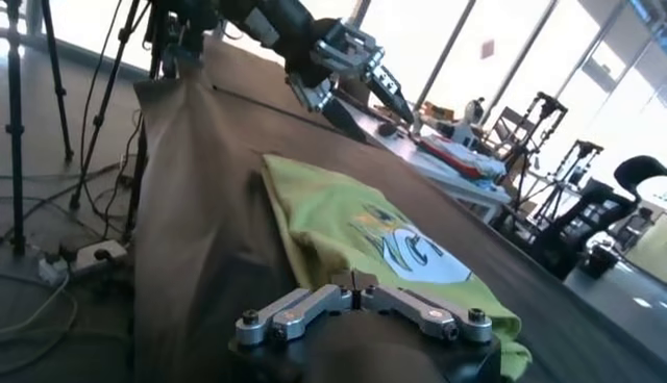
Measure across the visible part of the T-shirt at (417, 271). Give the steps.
Physical span: about 24.0 cm
Edge pixels: (273, 208), (514, 314)
Apparent span = sqrt((514 - 273)^2 + (314 - 208)^2) = 263 px
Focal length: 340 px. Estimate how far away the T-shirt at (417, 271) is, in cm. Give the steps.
Distance = focal length * physical span / apparent span = 340 * 24.0 / 263 = 31.0 cm
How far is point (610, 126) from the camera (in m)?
5.941
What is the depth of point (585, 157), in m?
3.211
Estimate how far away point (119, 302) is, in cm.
115.7
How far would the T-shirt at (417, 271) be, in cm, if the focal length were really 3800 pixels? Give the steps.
Distance = focal length * physical span / apparent span = 3800 * 24.0 / 263 = 346.8 cm
